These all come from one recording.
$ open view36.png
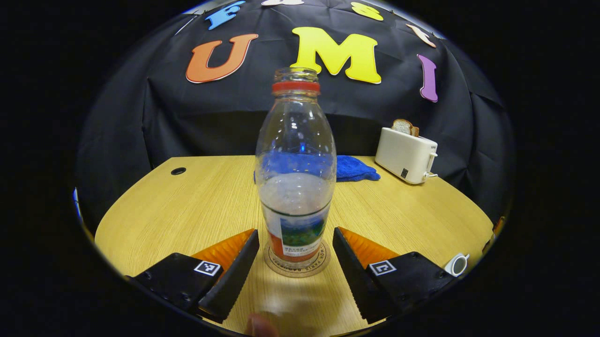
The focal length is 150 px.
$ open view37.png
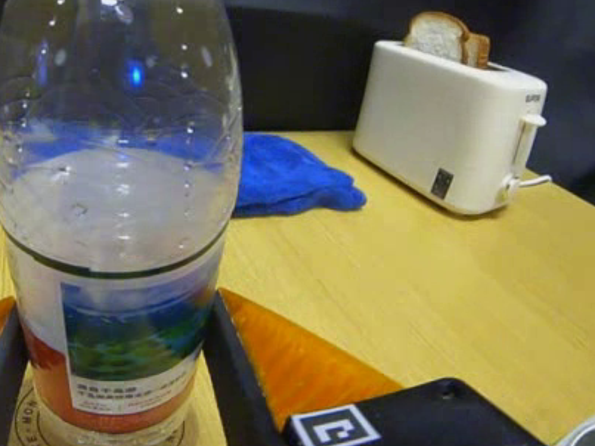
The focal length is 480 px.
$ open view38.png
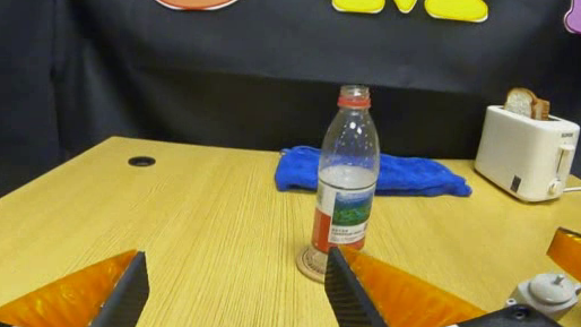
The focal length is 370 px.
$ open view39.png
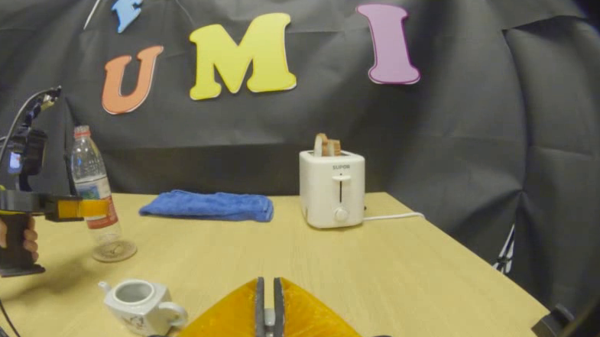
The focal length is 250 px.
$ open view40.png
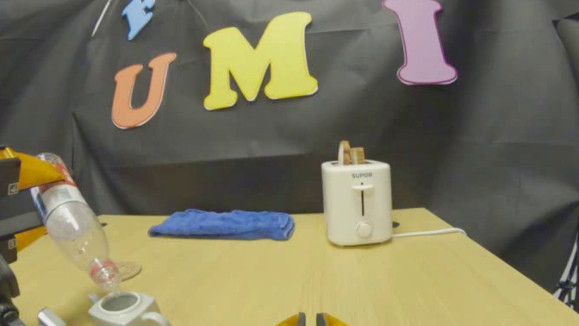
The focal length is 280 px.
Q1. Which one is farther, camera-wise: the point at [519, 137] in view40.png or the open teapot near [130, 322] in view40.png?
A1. point at [519, 137] in view40.png

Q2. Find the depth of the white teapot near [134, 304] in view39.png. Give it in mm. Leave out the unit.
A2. 148

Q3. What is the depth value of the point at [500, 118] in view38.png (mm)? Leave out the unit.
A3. 599

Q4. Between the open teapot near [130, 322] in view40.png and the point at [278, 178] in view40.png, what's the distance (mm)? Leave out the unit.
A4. 605

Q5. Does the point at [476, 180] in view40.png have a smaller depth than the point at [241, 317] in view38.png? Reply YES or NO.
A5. NO

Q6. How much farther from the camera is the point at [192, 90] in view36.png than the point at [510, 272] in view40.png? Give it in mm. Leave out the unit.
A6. 100

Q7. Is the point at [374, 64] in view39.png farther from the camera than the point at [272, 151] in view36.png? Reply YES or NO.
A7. YES

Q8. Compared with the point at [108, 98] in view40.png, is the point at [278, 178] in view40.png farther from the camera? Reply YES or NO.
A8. NO

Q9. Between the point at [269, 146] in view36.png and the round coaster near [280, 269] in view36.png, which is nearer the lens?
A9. point at [269, 146] in view36.png

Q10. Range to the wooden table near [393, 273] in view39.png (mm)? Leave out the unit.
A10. 311

